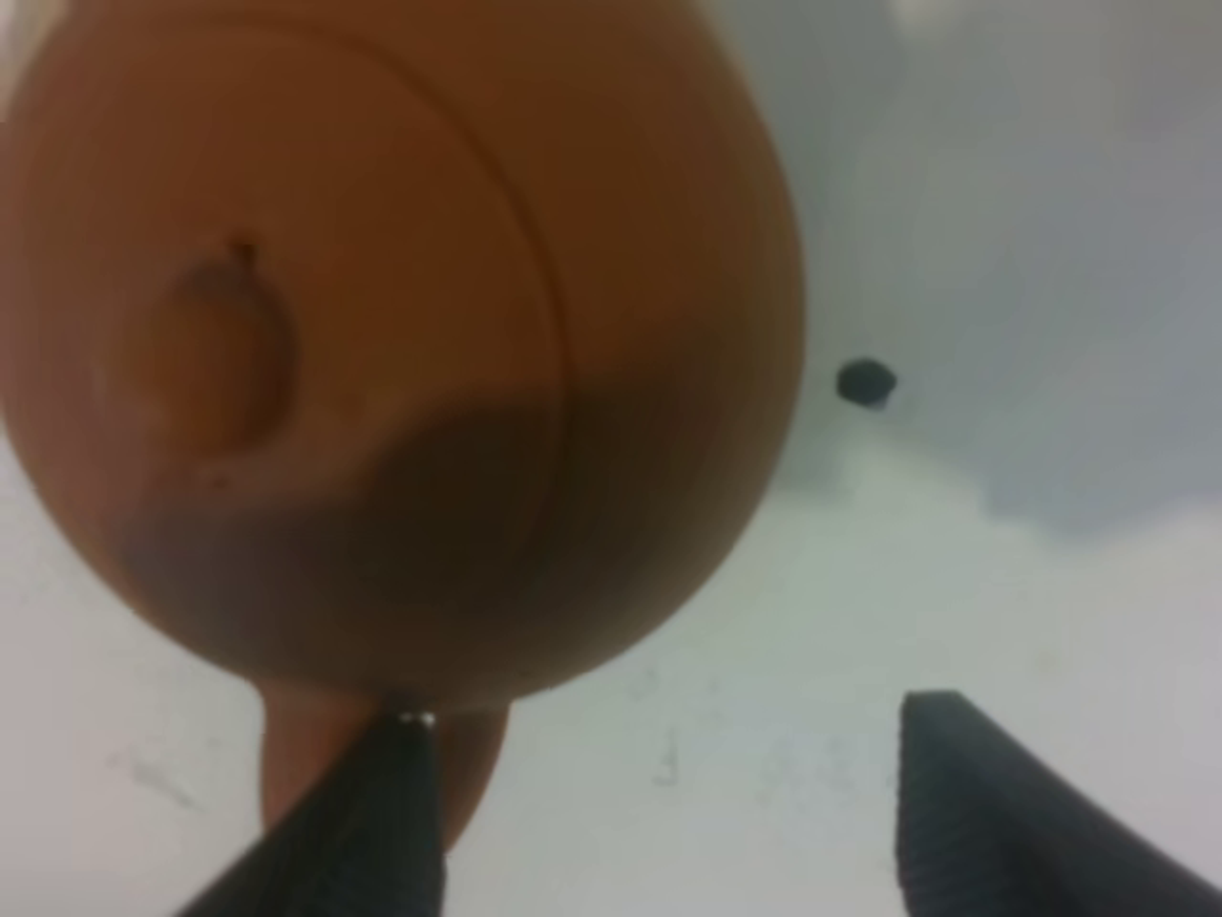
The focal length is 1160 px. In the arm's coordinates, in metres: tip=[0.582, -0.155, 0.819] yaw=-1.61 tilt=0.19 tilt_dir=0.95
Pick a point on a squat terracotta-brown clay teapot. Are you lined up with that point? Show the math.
Squat terracotta-brown clay teapot: pixel (401, 300)
Going straight down, the gripper lands at: (656, 670)
Offset right in the picture ≈ -0.020 m
Offset up in the picture ≈ 0.047 m
Picture right, in the arm's axes = (cos(yaw), sin(yaw)) = (cos(-1.61), sin(-1.61)) = (-0.039, -0.999)
Picture up, in the arm's axes = (-sin(yaw), cos(yaw)) = (0.999, -0.039)
Move = offset right · picture right + offset up · picture up = -0.020 · (-0.039, -0.999) + 0.047 · (0.999, -0.039) = (0.048, 0.018) m
Target = tip + move = (0.582, -0.155) + (0.048, 0.018) = (0.630, -0.137) m
Distance to move = √(0.048² + 0.018²) = 0.051 m
Lined up (within 0.02 m)? 0.051 ≥ 0.02, so no
